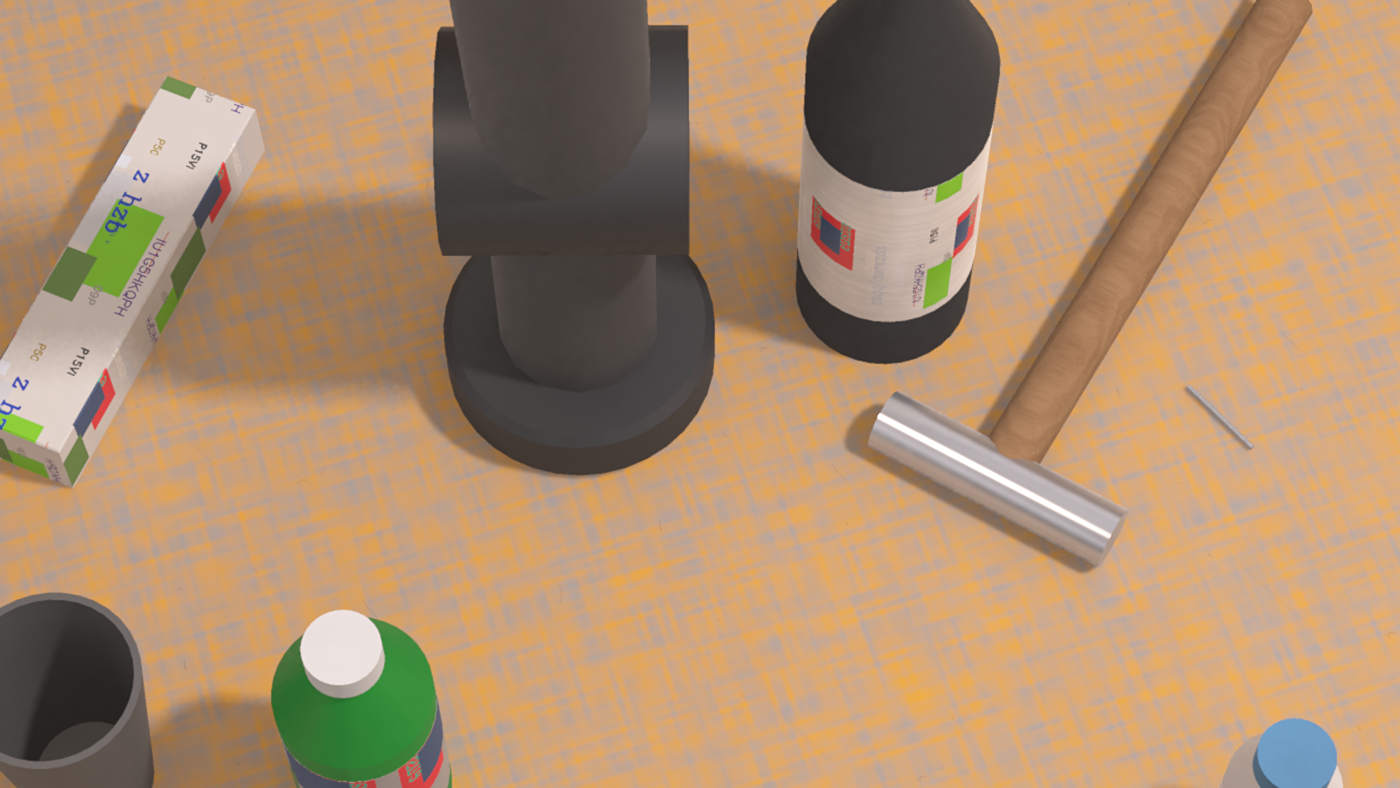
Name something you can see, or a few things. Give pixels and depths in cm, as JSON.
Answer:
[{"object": "bottle", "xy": [359, 707], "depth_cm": 128.3}, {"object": "hammer", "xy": [1094, 319], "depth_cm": 146.9}]

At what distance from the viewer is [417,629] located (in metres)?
1.434

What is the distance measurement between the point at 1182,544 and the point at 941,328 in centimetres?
13.8

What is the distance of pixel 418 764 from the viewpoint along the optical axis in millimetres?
1325

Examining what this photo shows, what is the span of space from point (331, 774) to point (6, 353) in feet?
0.871

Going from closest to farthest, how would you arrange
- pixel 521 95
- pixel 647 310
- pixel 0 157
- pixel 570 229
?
pixel 521 95
pixel 570 229
pixel 647 310
pixel 0 157

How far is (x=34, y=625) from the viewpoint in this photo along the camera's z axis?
133.8 centimetres

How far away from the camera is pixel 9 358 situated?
1.450 metres

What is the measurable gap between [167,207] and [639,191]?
0.285 m

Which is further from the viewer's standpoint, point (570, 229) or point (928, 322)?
point (928, 322)

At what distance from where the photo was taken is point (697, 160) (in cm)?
153.4

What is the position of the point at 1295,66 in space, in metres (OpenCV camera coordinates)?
(0.270, -0.148, 1.555)

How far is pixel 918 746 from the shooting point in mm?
1410

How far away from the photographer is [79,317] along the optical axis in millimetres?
1458

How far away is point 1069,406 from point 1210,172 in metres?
0.133

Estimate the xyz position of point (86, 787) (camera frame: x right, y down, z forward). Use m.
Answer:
(-0.237, 0.152, 1.328)

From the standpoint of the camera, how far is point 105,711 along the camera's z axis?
140.2cm

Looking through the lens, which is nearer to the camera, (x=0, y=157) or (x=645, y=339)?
(x=645, y=339)
